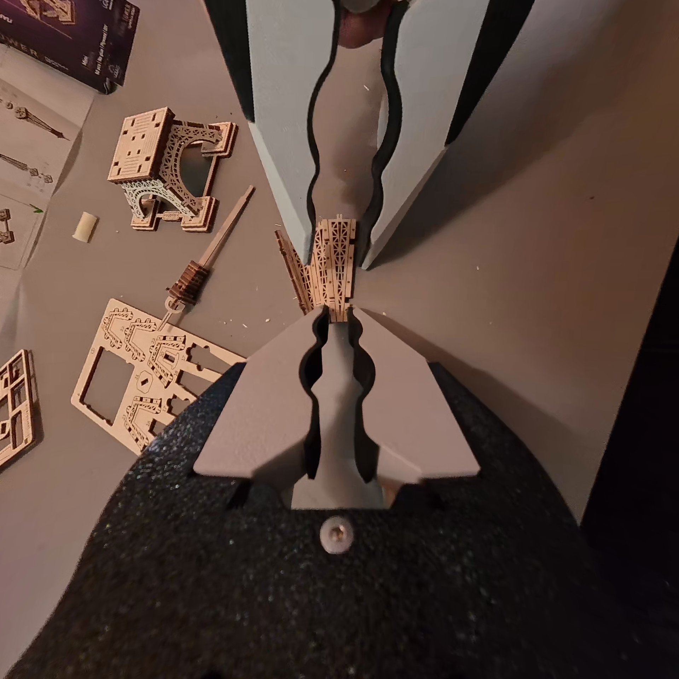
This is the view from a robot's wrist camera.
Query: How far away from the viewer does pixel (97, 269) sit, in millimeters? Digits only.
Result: 248
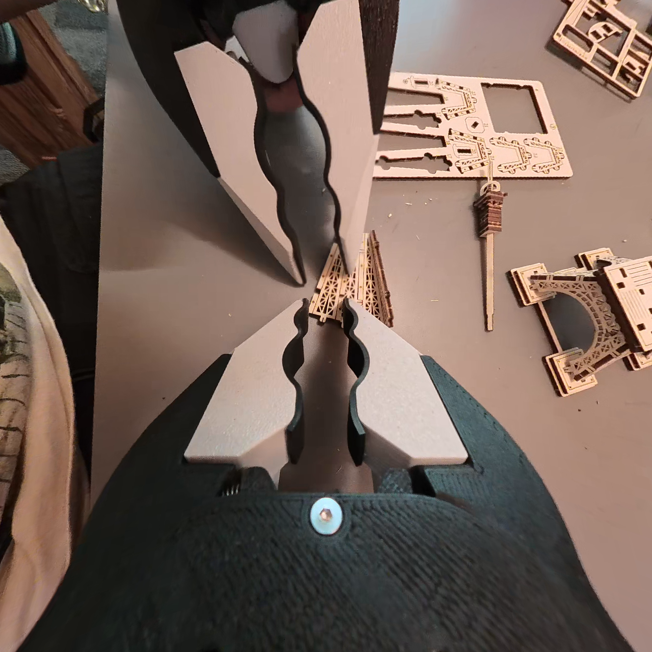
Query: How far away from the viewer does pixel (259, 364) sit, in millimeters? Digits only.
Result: 89
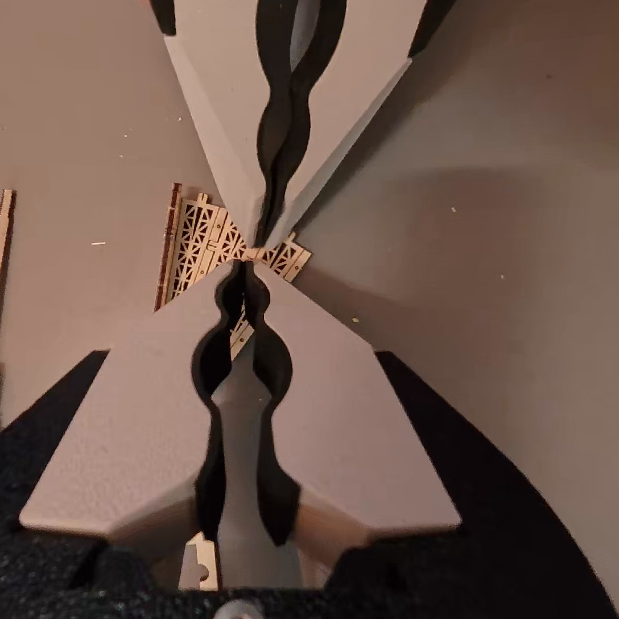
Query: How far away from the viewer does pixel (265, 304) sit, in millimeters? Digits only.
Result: 116
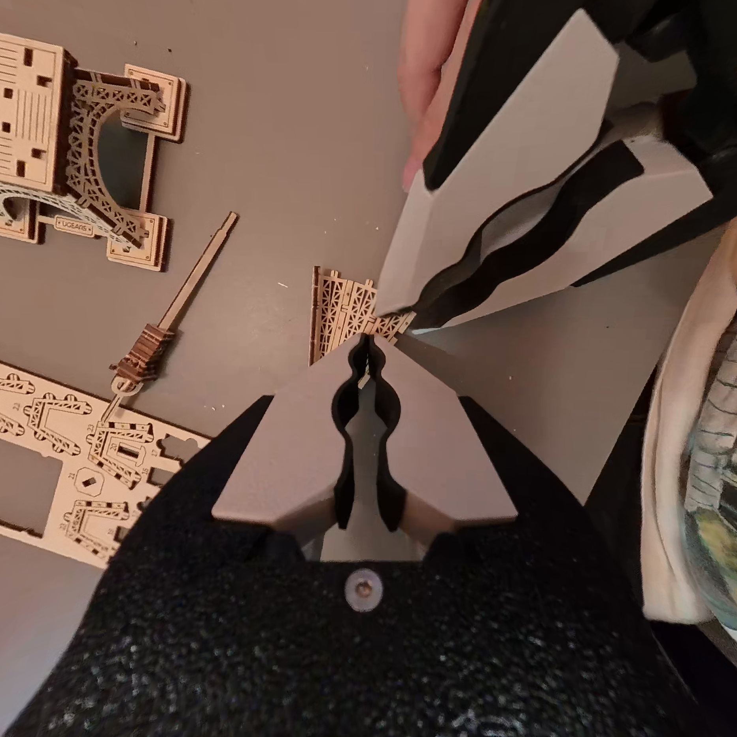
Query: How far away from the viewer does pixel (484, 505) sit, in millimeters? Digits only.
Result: 66
